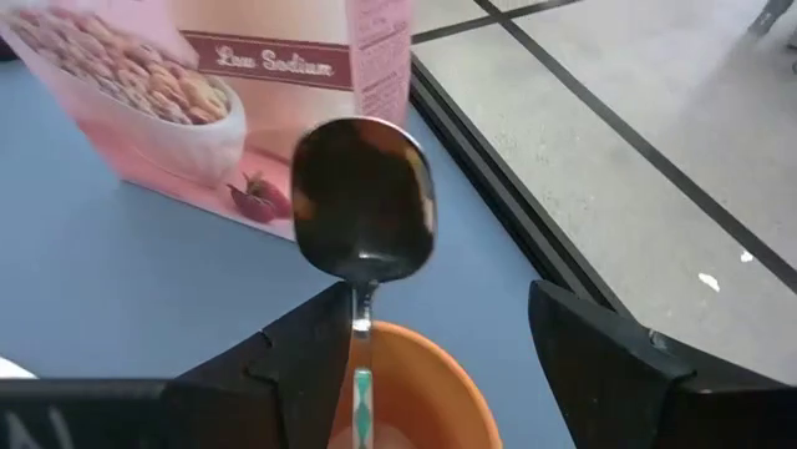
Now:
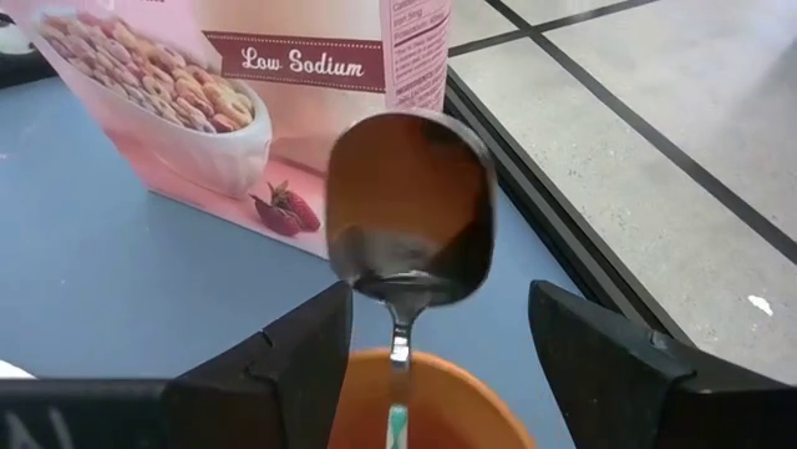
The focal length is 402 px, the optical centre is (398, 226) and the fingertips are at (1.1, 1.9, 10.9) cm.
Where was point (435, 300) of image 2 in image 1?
[390, 276]
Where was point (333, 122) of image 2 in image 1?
[305, 117]
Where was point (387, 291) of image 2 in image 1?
[351, 270]
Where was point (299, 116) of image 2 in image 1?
[273, 110]
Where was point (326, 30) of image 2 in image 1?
[298, 33]
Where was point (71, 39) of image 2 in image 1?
[41, 31]
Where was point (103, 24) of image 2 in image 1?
[77, 19]
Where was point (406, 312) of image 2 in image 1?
[367, 288]
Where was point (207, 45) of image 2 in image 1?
[184, 43]
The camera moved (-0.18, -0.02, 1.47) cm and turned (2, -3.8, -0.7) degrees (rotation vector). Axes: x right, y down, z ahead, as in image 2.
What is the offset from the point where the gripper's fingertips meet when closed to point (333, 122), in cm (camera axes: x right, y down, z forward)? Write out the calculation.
Same point in image 1: (305, 117)
Lens distortion: small, but the parallax is too slight for a reliable depth
Depth ≈ 14.3 cm
Right of the camera = (x − centre x) × depth / focal length = (333 − 398) × 14.3 / 402 = -2.3 cm
Down from the camera = (y − centre y) × depth / focal length = (122 − 226) × 14.3 / 402 = -3.7 cm
Offset = (right, down, depth) − fingertips = (-2.3, -3.7, 14.3) − (1.1, 1.9, 10.9) = (-3.4, -5.6, 3.4) cm
If I closed now, would that point be between the fingertips? no
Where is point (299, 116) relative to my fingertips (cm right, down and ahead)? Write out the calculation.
Same point in image 1: (273, 110)
Lens distortion: small
Without the rotation = (273, 110) rotated by (-2, 3.8, 0.7) degrees = (304, 126)
Disparity in y = 126 − 116 = 10 px
Pixels from centre = 126 − 226 = -100 px
Depth = (focal length × move down − pixels from centre × move ahead) / disparity = (402 × (-0.02) − (-100) × 1.47) / 10 = (-8.04 − (-147)) / 10 = 138.96 / 10 = 13.9 cm
Right of the camera = (x − centre x) × depth / focal length = (299 − 398) × 13.9 / 402 = -3.4 cm
Down from the camera = (y − centre y) × depth / focal length = (116 − 226) × 13.9 / 402 = -3.8 cm
Offset = (right, down, depth) − fingertips = (-3.4, -3.8, 13.9) − (1.1, 1.9, 10.9) = (-4.5, -5.7, 3.0) cm
If I closed now, would that point be between the fingertips? no
